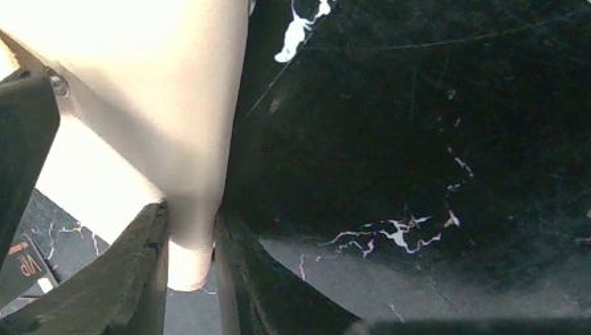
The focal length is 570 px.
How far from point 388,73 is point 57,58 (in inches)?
2.99

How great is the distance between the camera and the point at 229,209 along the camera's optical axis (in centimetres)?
14.8

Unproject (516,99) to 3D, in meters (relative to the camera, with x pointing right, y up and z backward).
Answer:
(0.033, 0.010, -0.094)

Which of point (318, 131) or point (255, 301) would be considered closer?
point (255, 301)

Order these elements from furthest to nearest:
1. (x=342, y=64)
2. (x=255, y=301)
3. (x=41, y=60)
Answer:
(x=41, y=60) → (x=342, y=64) → (x=255, y=301)

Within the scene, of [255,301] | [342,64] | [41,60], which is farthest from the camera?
[41,60]

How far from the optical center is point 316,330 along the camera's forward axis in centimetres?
7.4

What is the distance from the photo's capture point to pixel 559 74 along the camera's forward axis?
89mm

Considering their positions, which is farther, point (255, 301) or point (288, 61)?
point (288, 61)

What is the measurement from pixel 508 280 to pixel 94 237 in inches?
5.63

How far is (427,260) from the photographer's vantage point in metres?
0.120

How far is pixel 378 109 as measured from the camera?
108 mm

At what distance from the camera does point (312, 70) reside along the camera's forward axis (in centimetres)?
11.2

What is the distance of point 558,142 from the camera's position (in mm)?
94

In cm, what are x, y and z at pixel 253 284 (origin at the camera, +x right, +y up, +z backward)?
(-0.7, -1.9, -9.2)

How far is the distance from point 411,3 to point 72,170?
0.343 ft

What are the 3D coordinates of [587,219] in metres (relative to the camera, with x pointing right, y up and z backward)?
(0.045, -0.008, -0.098)

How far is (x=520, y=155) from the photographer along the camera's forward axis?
0.323ft

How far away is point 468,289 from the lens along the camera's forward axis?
4.67 inches

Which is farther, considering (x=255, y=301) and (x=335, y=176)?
(x=335, y=176)

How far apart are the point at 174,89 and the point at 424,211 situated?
0.054 metres

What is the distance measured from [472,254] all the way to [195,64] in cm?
6.3

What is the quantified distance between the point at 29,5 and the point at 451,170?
0.095 m
